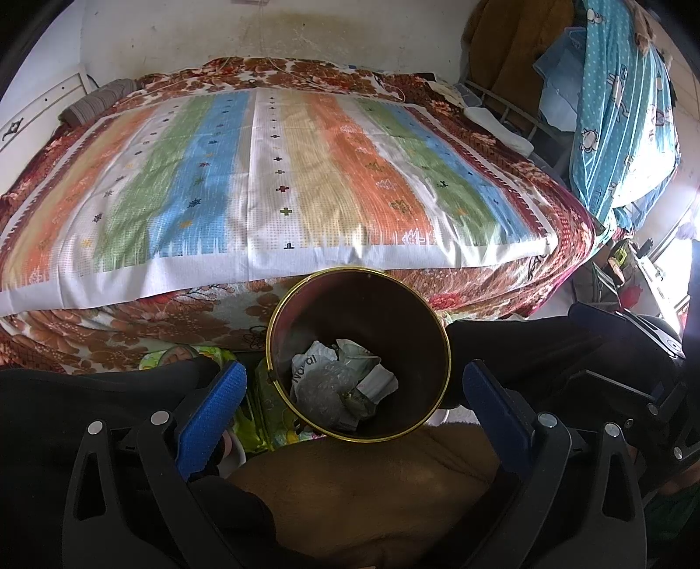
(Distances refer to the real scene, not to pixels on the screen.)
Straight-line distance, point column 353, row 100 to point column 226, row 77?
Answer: ~23.2 in
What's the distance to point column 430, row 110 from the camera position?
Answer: ~38.8 in
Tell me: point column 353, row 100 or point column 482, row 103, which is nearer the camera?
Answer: Point column 353, row 100
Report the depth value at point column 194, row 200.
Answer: ~13.6 in
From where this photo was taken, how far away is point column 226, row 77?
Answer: ~31.3 in
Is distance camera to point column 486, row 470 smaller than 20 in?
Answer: Yes
